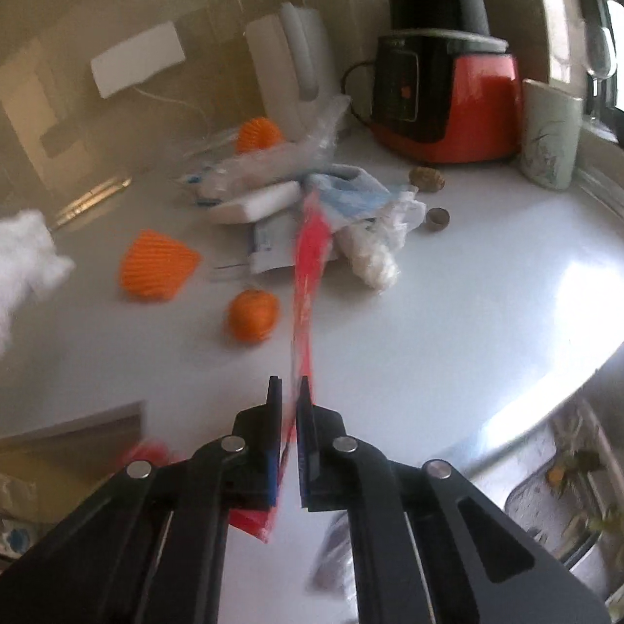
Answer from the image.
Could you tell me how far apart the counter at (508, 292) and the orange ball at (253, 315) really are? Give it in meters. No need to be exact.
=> 0.19 meters.
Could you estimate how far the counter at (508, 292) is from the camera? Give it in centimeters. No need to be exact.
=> 19 centimeters.
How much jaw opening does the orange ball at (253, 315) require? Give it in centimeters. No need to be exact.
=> 4 centimeters.
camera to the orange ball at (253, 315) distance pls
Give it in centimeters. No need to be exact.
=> 19 centimeters.
